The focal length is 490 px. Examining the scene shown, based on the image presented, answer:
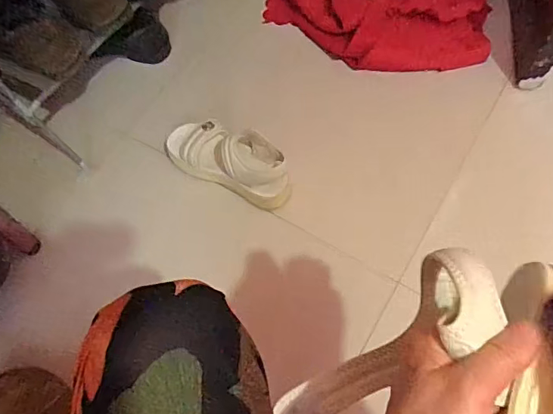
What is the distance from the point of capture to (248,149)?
0.88 meters

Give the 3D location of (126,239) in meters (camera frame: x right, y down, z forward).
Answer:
(-0.269, 0.059, 0.862)

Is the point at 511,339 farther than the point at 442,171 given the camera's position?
No

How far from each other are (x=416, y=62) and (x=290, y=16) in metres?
0.31

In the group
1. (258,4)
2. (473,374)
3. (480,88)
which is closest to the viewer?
(473,374)

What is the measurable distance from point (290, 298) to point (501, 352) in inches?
21.02

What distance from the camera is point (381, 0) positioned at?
3.480 ft

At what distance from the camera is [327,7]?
108.4 cm

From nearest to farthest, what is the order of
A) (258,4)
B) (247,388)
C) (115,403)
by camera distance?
(115,403) → (247,388) → (258,4)

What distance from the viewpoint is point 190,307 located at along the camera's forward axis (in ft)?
1.08

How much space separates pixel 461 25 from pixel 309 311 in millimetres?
693

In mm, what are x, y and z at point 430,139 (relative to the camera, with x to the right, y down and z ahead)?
(329, -145, 1048)

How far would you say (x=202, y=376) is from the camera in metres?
0.31

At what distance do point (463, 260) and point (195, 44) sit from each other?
1000 millimetres

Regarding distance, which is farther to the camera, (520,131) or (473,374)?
(520,131)

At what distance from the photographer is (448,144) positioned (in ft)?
3.40

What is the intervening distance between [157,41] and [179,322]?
0.97 meters

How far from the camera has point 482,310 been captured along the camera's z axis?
0.955ft

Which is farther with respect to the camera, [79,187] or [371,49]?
[371,49]

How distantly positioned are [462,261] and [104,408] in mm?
243

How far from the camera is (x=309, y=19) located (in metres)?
1.11

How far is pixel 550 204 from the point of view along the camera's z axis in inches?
38.76

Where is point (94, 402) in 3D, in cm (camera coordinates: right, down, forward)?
(-11.5, 12.4, 30.3)
